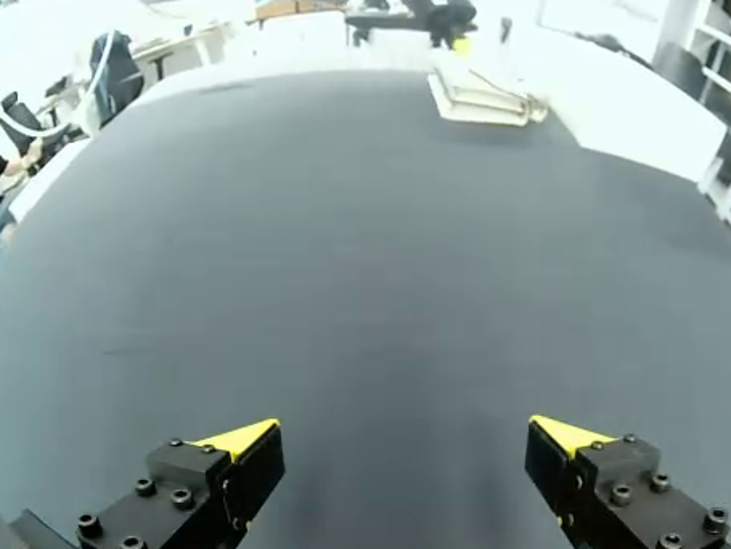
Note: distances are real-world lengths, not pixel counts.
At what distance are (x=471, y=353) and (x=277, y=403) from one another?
132 mm

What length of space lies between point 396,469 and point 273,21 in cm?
271.5

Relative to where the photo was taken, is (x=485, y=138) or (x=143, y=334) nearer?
(x=143, y=334)

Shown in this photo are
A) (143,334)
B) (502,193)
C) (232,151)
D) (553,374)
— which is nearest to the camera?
(553,374)

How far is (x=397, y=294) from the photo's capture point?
25.2 centimetres

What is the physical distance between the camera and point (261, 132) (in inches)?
17.20

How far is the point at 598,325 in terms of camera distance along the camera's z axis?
0.747 feet

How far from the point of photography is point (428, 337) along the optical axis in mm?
227

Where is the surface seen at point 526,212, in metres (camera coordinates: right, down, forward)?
(0.161, -0.065, 0.315)

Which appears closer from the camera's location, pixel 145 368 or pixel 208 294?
pixel 145 368

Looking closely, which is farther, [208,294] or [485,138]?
[485,138]

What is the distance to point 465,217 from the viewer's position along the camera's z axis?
0.308 m

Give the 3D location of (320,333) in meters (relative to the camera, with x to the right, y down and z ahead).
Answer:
(-0.031, 0.040, 0.232)

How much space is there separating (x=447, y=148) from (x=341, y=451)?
35.6 cm

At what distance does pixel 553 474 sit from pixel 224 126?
1.842 feet

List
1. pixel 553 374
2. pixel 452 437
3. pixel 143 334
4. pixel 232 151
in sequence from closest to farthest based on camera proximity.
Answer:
pixel 452 437
pixel 553 374
pixel 143 334
pixel 232 151

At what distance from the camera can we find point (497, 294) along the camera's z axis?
0.249 m

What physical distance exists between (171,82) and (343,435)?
1.021 m

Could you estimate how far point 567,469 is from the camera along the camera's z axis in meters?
0.070

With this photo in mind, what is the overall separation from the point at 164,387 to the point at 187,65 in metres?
2.996

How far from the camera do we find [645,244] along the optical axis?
290 mm

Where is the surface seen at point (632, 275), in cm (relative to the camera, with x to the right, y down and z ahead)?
(26.0, -0.4, 26.1)

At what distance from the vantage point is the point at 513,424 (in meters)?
0.184
